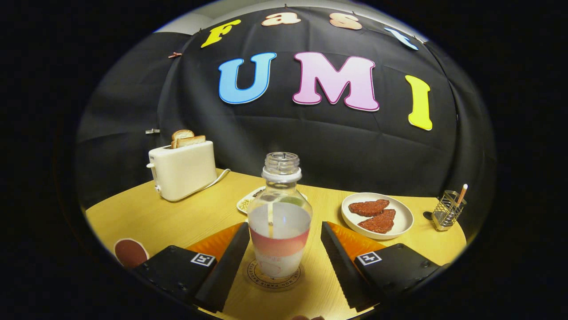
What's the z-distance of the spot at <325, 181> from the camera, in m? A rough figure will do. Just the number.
0.56
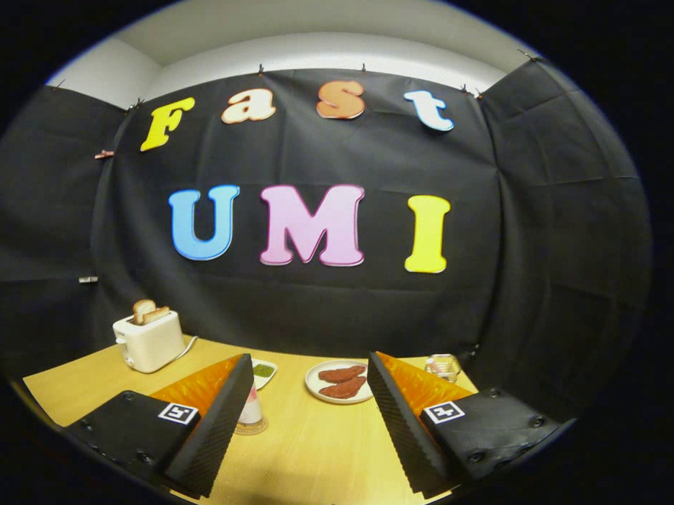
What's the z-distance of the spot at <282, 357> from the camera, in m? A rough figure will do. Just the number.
0.64
